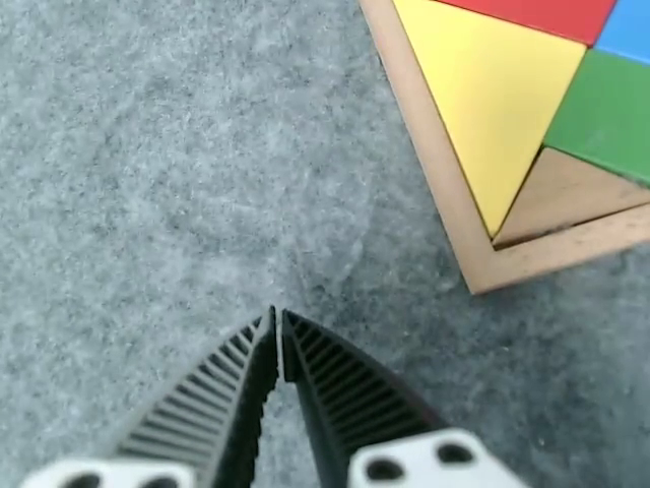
What's the z-distance of the point at [562, 275] from the camera? Tell me briefly. Its depth is about 5.4 inches.
how far away is the point at [132, 98] from the camera in this shot
Tell me briefly. It's roughly 7.4 inches from the lens.
Do you think the point at [417, 98] or the point at [74, 113] is closer to the camera? Tell me briefly. The point at [417, 98], I think.
From this vantage point, how far off is the point at [524, 214]? Tell me briefly. 5.3 inches from the camera.
